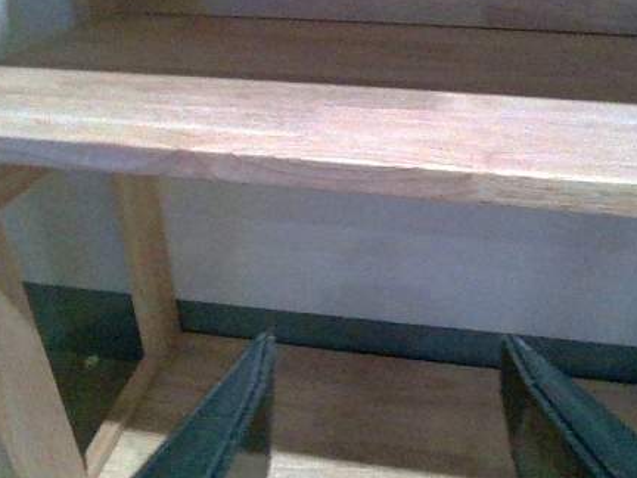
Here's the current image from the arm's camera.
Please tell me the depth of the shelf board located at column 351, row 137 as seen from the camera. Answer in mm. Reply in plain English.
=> About 298 millimetres from the camera.
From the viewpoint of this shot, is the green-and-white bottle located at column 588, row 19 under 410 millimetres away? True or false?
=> There isn't a green-and-white bottle in this view.
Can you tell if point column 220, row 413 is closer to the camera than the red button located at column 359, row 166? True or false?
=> I don't see any red button in this image.
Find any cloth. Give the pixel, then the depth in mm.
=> I can't find the cloth in this picture.
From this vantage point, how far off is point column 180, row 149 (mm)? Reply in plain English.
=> Its depth is about 288 millimetres.
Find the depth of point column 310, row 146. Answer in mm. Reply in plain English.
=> Maybe 288 millimetres.
